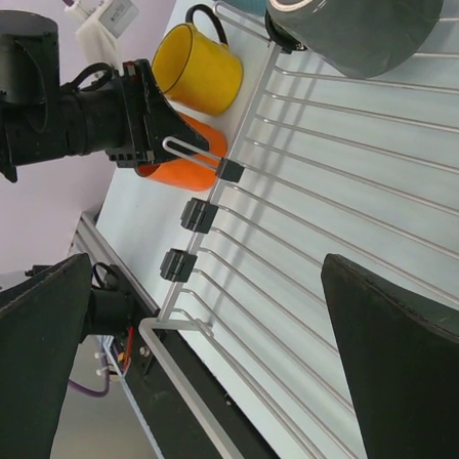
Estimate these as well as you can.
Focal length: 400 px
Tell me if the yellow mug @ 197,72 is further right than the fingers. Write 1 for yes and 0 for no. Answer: 0
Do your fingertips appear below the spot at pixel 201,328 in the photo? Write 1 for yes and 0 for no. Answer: 0
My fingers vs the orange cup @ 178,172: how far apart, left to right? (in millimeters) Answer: Left: 34 millimeters
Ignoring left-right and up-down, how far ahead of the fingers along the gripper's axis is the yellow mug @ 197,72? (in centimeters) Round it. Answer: ~33 centimeters
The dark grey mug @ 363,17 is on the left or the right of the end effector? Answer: Right
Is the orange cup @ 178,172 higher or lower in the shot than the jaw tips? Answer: Higher
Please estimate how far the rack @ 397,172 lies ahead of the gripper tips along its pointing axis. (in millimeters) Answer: ~141 millimeters
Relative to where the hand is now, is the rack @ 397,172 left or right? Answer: Right
